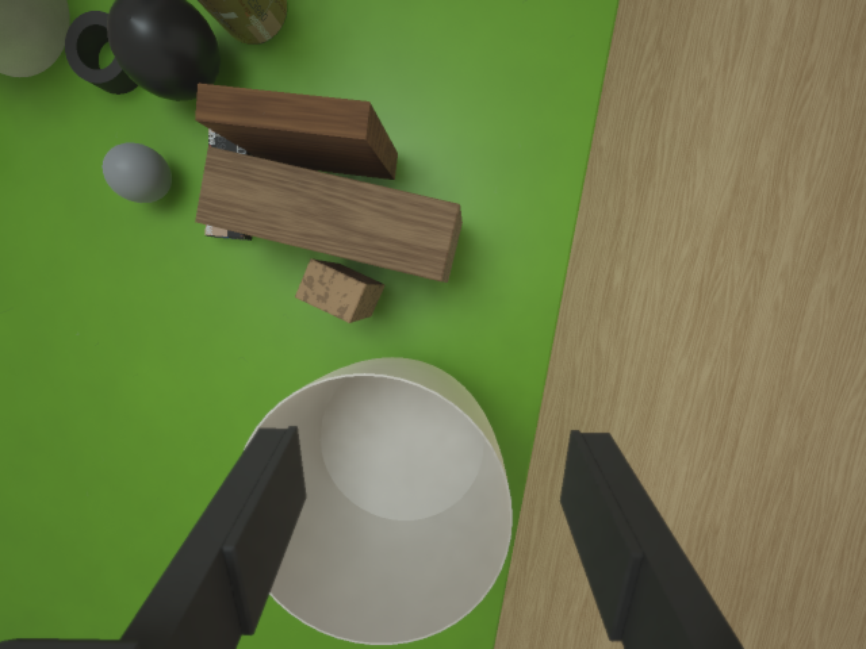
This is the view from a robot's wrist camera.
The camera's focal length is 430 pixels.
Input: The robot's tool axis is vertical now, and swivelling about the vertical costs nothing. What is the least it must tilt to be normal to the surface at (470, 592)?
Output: 90 degrees.
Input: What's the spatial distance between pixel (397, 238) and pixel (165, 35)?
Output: 20 cm.
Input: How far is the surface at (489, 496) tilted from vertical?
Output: 8 degrees.
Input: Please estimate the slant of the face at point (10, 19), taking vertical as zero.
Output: 5 degrees.
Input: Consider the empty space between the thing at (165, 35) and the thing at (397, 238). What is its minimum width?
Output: 6 cm.
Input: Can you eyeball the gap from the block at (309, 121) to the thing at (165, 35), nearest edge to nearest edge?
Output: 5 cm.
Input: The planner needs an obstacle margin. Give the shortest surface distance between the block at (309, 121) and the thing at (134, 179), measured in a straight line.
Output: 7 cm.
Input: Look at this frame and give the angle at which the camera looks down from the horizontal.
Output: 83 degrees.
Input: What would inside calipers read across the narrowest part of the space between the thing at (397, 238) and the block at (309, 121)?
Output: 1 cm.
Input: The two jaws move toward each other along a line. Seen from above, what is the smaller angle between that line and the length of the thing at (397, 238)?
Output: 13 degrees.
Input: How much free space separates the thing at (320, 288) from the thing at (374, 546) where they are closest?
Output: 3 cm.
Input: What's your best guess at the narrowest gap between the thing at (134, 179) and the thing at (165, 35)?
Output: 4 cm.
